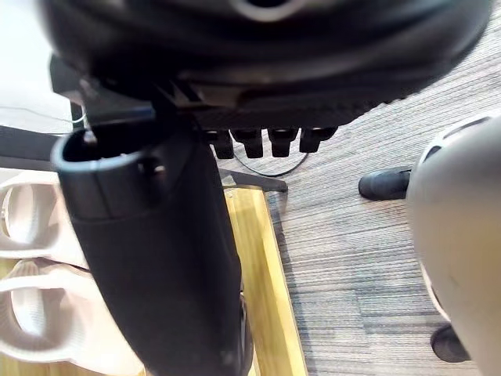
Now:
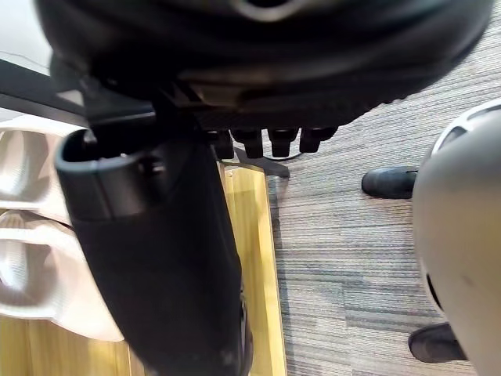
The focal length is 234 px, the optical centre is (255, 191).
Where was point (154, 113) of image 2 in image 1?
on the gripper
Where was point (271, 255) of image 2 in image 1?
[279, 270]
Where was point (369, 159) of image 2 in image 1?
[363, 164]
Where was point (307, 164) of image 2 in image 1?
[303, 176]
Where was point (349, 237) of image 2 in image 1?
[355, 243]
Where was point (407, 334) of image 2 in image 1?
[428, 335]
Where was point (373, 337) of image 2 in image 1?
[395, 342]
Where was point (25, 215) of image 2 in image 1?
[39, 262]
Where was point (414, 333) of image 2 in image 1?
[435, 333]
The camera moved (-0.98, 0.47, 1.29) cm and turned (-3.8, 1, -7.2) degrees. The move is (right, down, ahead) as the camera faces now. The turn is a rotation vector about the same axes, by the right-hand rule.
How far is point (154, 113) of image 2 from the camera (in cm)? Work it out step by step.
In image 1: it moves with the camera, so can't triangulate
Depth by eye ~ 4.9 cm
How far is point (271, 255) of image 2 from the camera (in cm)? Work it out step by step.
In image 1: (279, 270)
Lens distortion: small
With the camera's turn undone = (279, 270) rotated by (3.8, -1, 7.2) degrees = (266, 255)
Shift in x = 266 - 271 = -5 px, too small to triangulate
Depth by eye ~ 51.8 cm
